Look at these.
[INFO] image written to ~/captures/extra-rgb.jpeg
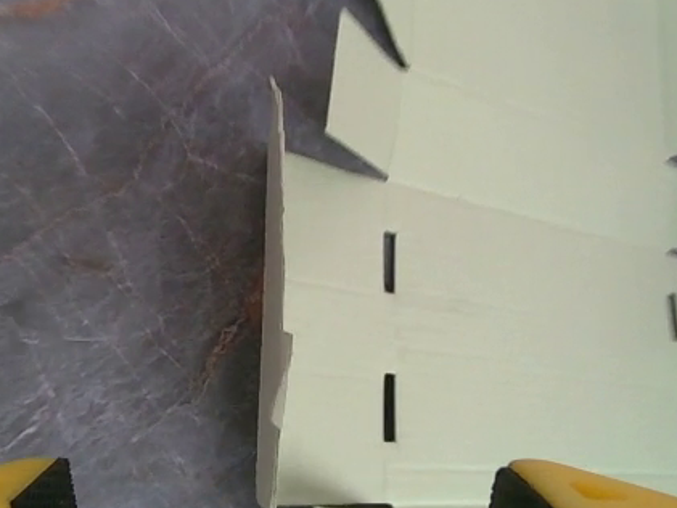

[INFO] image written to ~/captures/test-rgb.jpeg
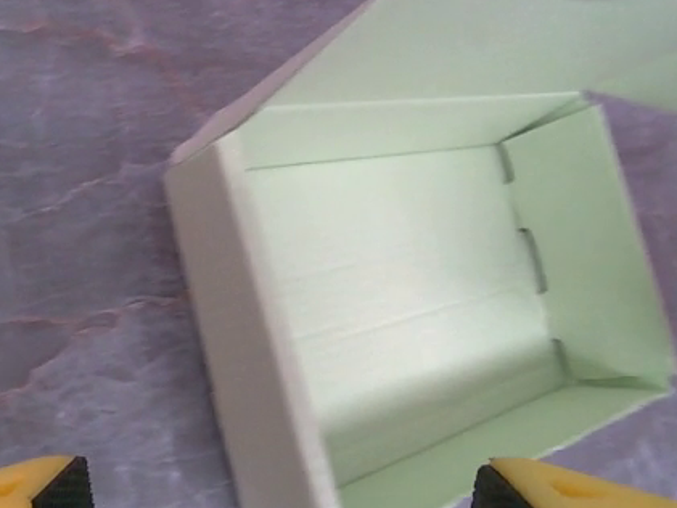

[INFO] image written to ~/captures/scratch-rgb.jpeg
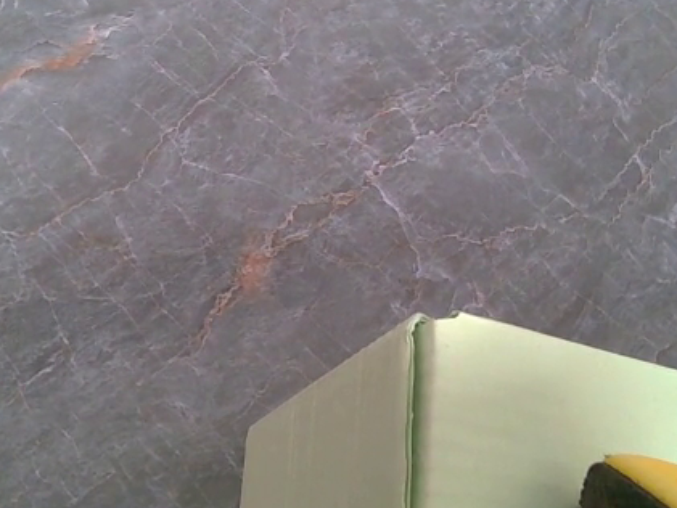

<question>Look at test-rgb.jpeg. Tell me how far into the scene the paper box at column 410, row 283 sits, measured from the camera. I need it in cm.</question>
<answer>~21.9 cm</answer>
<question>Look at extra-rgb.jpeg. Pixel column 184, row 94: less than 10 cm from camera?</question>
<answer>No</answer>
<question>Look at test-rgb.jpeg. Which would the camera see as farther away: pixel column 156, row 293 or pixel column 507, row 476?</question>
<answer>Pixel column 156, row 293</answer>
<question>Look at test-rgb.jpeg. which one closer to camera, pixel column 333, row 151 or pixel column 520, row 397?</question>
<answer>Pixel column 333, row 151</answer>
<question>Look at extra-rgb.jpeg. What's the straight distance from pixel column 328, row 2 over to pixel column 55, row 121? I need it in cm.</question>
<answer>~9.9 cm</answer>
